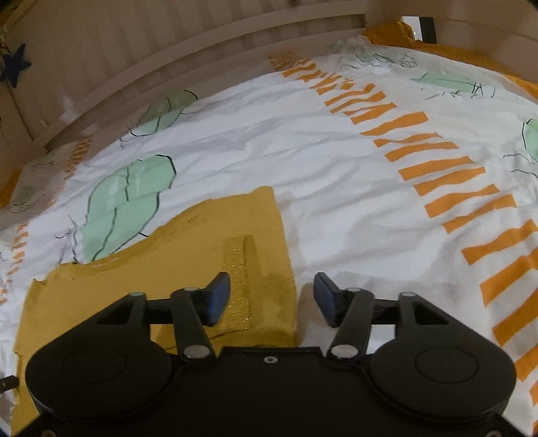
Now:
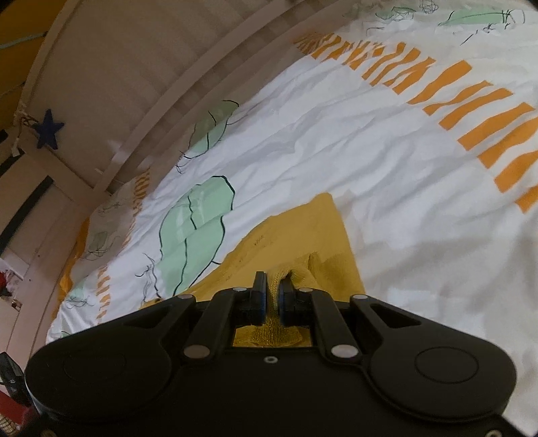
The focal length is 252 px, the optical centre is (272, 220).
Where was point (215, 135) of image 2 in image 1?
[167, 120]
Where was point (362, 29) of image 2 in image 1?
[339, 63]
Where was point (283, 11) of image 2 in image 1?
[272, 26]
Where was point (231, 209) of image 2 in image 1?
[169, 188]
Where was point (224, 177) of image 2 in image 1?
[168, 157]
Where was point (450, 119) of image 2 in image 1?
[395, 154]
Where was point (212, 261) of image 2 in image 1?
[139, 232]
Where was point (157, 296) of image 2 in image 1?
[74, 260]
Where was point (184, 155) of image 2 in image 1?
[130, 131]
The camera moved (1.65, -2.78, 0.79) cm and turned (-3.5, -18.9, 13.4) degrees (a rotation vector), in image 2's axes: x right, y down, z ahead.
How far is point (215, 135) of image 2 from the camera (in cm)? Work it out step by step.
Same point in image 1: (167, 120)
Lens distortion: too large to triangulate
Estimated depth: about 67.2 cm
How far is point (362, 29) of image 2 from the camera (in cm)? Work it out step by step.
Same point in image 1: (339, 63)
Lens distortion: too large to triangulate
Estimated depth: about 41.0 cm
